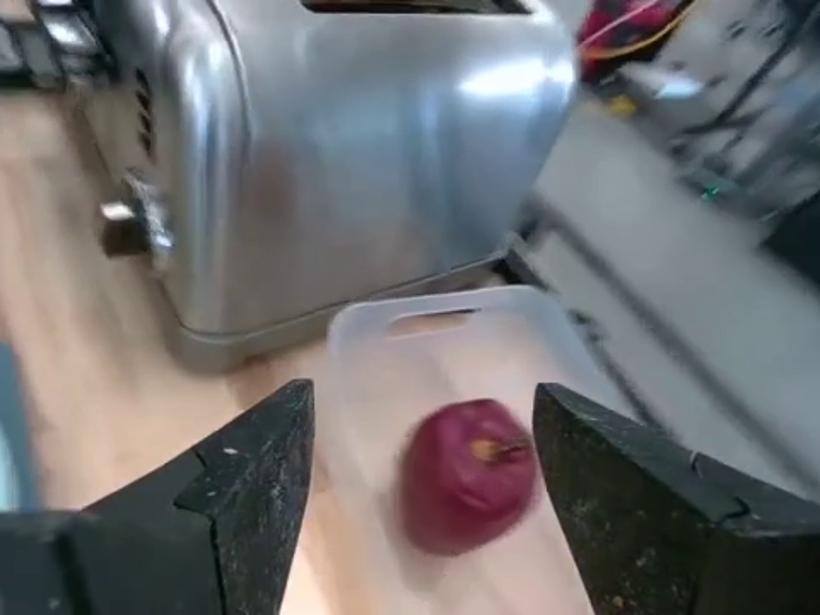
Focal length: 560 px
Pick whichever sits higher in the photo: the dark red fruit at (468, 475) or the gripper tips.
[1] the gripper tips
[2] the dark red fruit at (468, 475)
[1] the gripper tips

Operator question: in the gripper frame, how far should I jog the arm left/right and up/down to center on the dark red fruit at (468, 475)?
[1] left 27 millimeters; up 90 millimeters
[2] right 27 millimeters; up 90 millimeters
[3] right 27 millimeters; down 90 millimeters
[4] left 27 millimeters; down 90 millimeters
[3] right 27 millimeters; down 90 millimeters

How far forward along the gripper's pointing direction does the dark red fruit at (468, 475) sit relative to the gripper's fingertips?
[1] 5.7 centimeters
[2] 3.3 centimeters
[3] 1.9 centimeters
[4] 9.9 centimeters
[4] 9.9 centimeters

